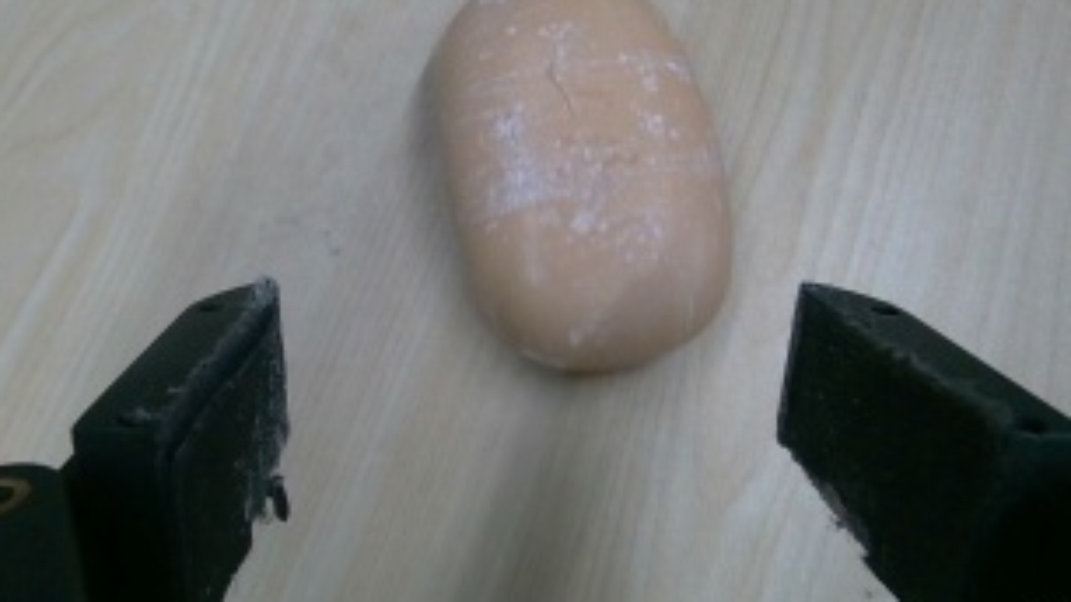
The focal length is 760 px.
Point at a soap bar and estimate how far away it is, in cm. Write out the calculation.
Location: (579, 162)
Edges: (449, 202), (715, 139)
Size in pixels = √((715 - 449)² + (202 - 139)²) = 273 px
Actual size ≈ 5.6 cm
Depth = focal length · actual size / size in pixels = 760 · 5.6 / 273 = 15.6 cm
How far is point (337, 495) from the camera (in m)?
0.161
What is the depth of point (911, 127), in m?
0.179
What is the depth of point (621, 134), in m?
0.152
